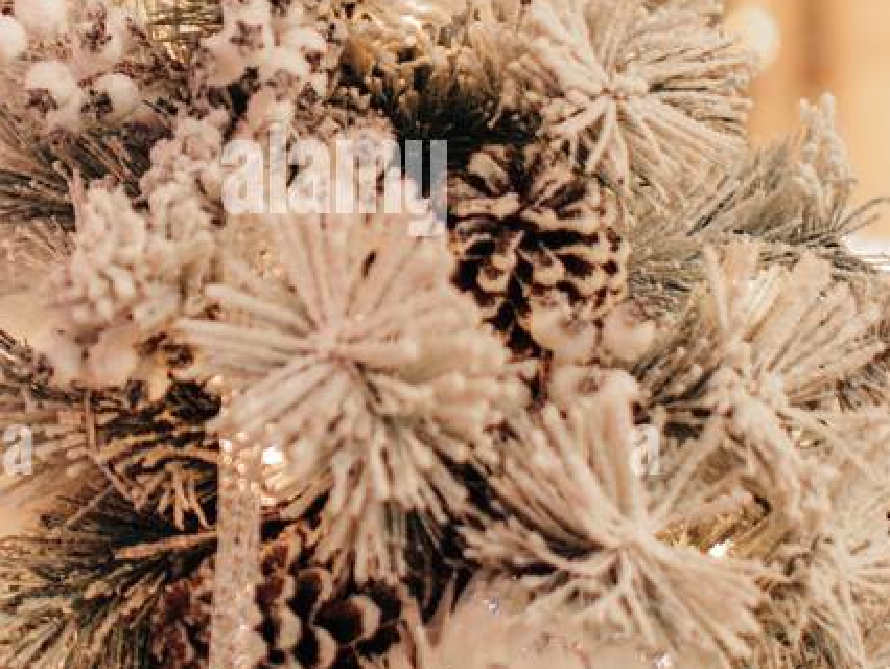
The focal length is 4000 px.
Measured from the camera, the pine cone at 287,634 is one hundred five centimetres away.
